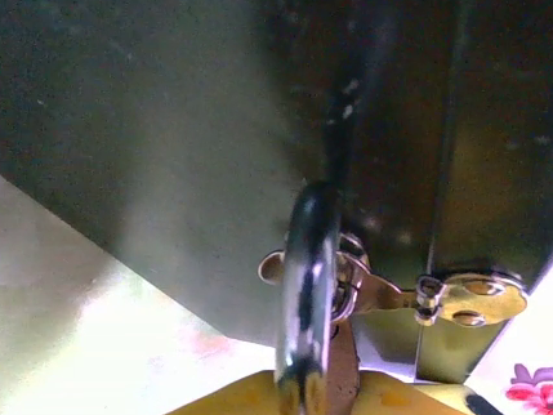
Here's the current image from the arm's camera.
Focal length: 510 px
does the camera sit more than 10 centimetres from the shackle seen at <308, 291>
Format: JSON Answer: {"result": false}
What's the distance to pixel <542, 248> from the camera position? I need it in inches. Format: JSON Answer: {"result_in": 3}
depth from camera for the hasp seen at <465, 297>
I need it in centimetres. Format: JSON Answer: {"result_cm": 8}
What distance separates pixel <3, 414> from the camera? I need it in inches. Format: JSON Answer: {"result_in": 4}
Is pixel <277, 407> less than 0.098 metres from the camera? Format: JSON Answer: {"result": true}
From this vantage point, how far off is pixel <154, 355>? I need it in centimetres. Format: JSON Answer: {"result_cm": 14}
